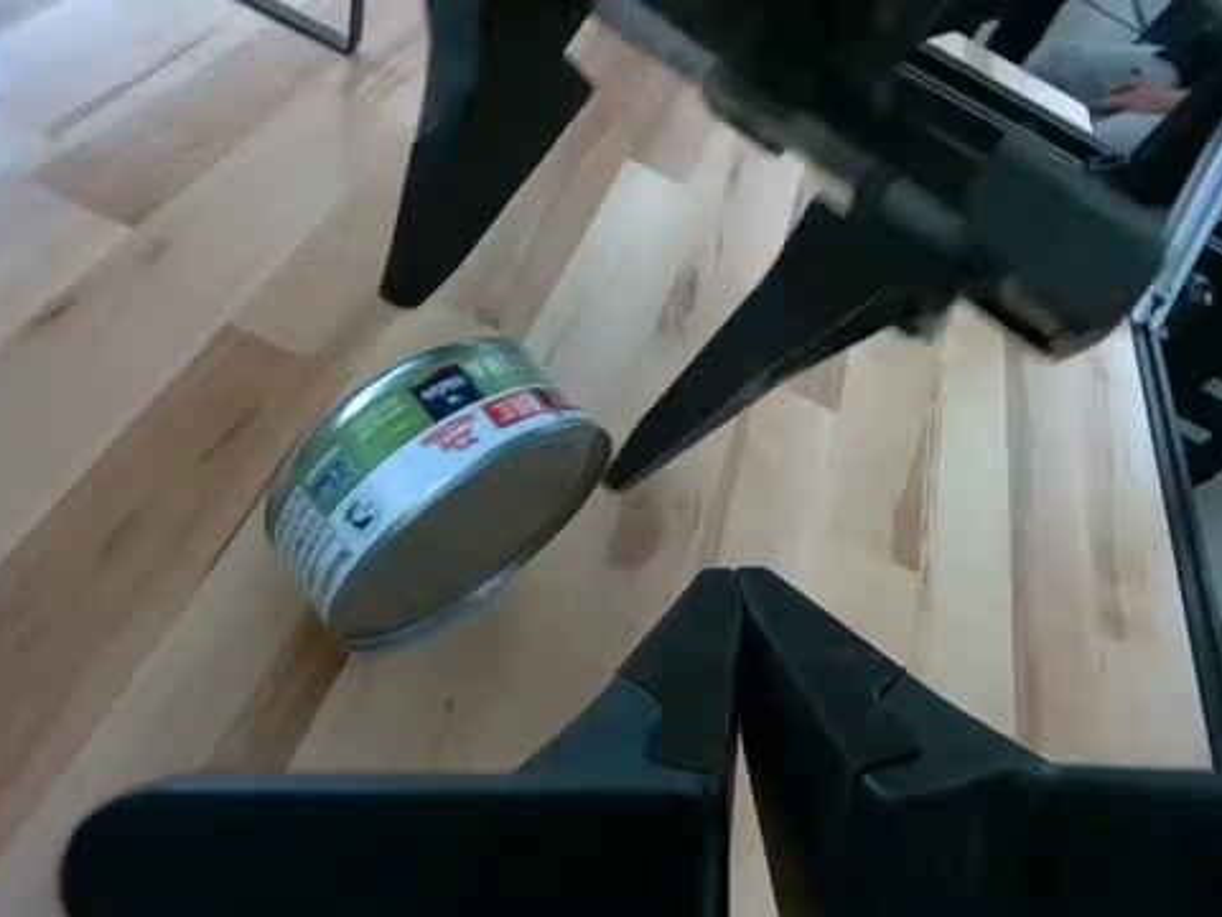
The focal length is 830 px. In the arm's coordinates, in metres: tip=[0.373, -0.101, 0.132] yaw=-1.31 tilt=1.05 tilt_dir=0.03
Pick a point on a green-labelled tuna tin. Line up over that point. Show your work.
Green-labelled tuna tin: at (444, 472)
Where the gripper would land: (507, 850)
Offset right in the image ≈ -0.038 m
Offset up in the image ≈ 0.054 m
Image right, in the arm's axes = (cos(yaw), sin(yaw)) = (cos(-1.31), sin(-1.31)) = (0.258, -0.966)
Image up, in the arm's axes = (-sin(yaw), cos(yaw)) = (0.966, 0.258)
Move = offset right × image right + offset up × image up = -0.038 × (0.258, -0.966) + 0.054 × (0.966, 0.258) = (0.042, 0.051) m
Goal = tip + move = (0.373, -0.101) + (0.042, 0.051) = (0.415, -0.050) m
Distance to move = √(0.042² + 0.051²) = 0.066 m
Lined up to begin with (within 0.02 m)? 0.066 ≥ 0.02, so no
